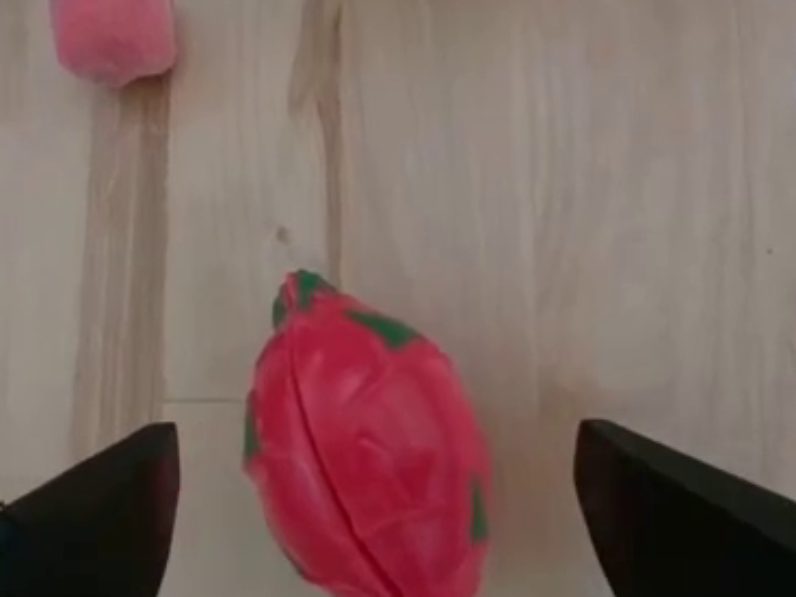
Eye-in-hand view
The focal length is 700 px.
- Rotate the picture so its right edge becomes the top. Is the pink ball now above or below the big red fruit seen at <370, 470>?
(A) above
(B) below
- B
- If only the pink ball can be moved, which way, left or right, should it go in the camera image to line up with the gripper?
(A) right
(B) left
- A
